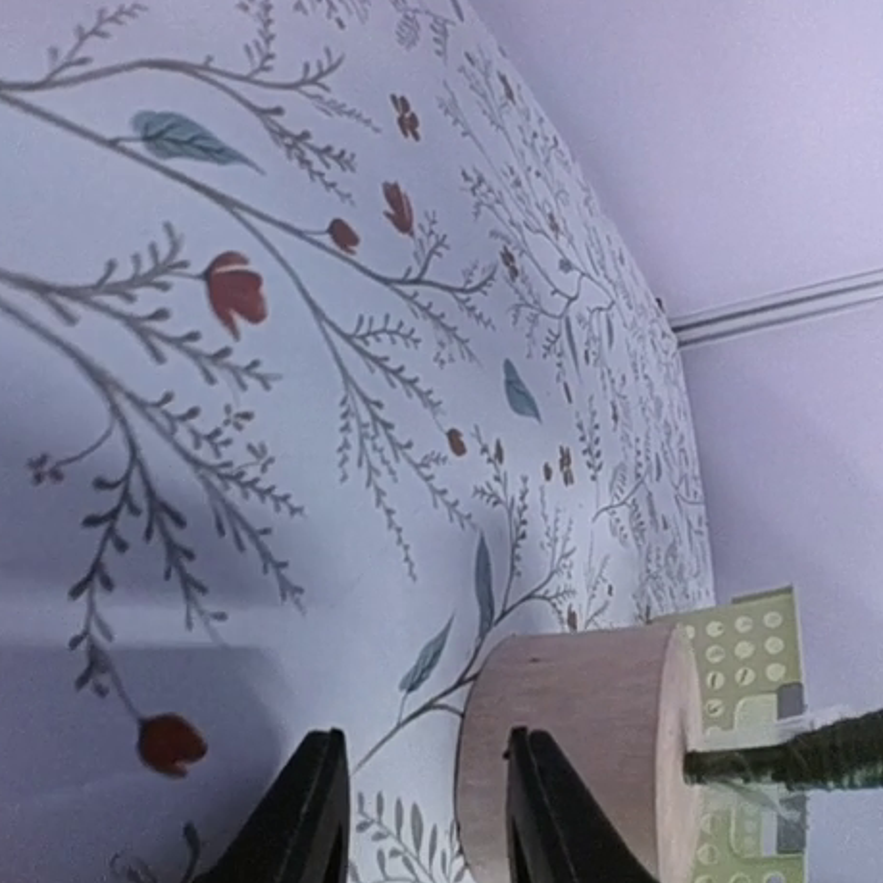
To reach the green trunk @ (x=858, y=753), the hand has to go right.
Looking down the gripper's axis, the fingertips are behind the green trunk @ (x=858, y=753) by 13 mm.
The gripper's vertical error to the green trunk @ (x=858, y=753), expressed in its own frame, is 36 mm down.
